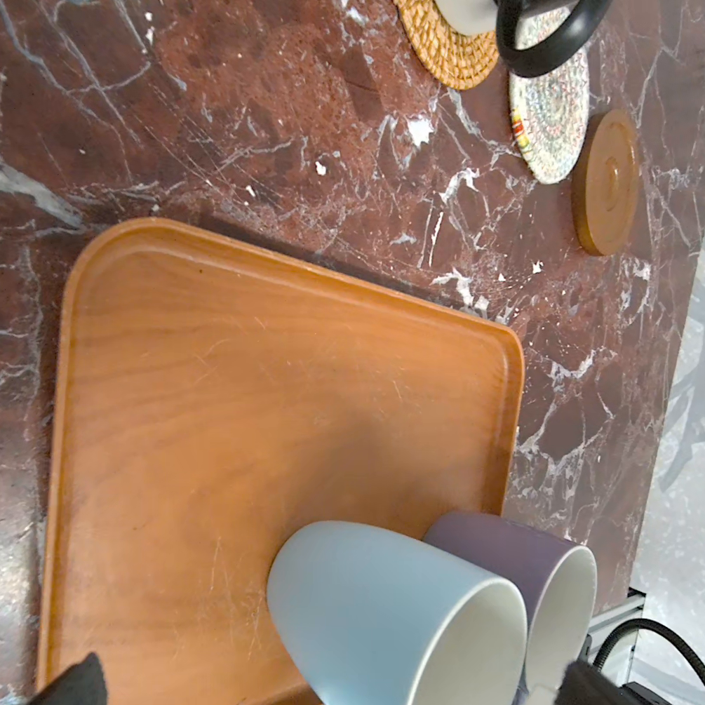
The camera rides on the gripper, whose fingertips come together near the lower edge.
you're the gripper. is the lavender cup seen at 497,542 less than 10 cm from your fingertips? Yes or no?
No
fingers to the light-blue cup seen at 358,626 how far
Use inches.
4.3 in
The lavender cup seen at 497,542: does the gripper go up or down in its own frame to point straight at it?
Down
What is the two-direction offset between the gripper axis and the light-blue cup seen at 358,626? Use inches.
0.5 in right / 2.9 in down
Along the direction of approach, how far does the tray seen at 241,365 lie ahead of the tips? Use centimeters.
14.3 cm
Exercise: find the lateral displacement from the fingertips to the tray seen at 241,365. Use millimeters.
38 mm left
